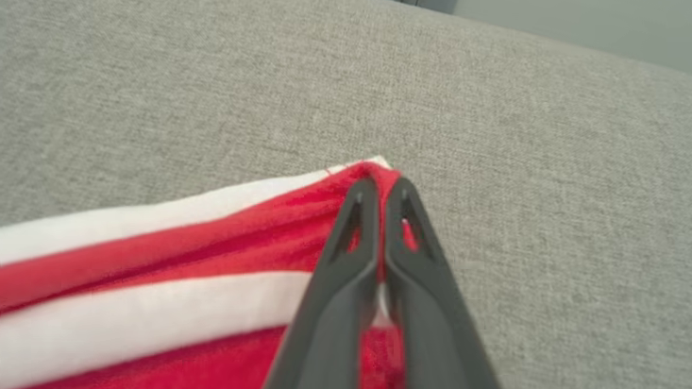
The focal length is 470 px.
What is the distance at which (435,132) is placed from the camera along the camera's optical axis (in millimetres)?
153

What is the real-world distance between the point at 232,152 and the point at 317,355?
0.271 ft

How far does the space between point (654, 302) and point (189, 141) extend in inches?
5.50

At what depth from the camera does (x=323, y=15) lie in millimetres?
182

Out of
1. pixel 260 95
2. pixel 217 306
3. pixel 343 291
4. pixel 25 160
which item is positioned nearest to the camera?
pixel 343 291

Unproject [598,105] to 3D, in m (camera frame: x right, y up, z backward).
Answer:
(0.099, 0.035, -0.176)

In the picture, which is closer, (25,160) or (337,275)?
(337,275)

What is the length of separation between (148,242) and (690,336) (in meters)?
0.14

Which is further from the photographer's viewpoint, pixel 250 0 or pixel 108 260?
pixel 250 0

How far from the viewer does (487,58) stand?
183mm

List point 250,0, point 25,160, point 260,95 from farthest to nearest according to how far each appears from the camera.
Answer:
point 250,0 → point 260,95 → point 25,160

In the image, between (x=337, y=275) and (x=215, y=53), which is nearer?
(x=337, y=275)

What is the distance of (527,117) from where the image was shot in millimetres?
165

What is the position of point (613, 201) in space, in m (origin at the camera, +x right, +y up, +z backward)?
(0.086, -0.002, -0.148)

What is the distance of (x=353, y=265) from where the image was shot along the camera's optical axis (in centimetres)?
8.1

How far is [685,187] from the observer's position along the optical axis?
6.16 inches

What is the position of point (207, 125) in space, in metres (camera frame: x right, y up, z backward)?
(-0.042, 0.021, -0.139)

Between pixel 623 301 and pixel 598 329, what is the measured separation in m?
0.01

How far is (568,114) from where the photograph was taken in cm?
17.0

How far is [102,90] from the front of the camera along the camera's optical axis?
141mm

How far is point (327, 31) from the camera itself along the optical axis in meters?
0.18

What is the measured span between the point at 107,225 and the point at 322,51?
95 mm
